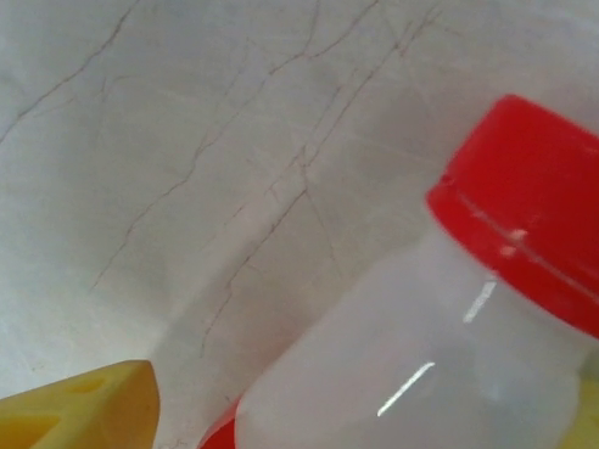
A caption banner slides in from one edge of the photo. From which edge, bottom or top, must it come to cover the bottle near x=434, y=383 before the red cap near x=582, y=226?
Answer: bottom
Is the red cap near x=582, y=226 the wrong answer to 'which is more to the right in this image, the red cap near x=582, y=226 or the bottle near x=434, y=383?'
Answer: no
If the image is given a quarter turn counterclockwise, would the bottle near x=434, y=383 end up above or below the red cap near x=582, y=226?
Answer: below
